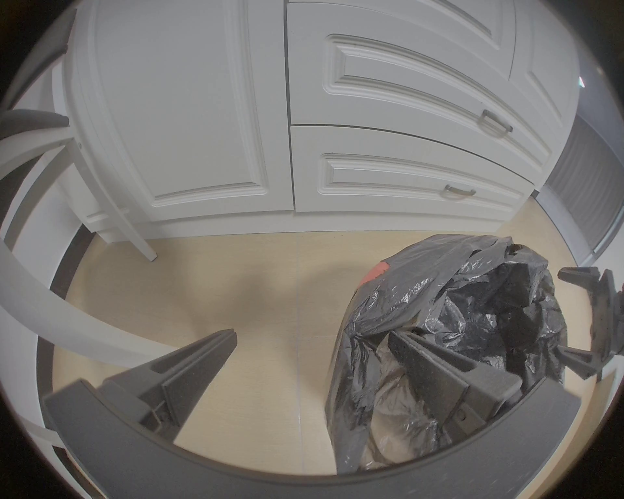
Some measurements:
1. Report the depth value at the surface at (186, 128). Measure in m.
It's roughly 0.197 m from the lens.
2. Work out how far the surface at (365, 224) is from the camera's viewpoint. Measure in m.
Somewhere near 0.420 m.
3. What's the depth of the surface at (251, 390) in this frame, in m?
Approximately 0.231 m.
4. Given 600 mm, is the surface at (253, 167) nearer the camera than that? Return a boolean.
True
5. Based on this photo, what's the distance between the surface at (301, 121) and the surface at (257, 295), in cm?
I'd say 32.9 cm.
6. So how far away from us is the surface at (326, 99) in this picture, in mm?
Around 192 mm.
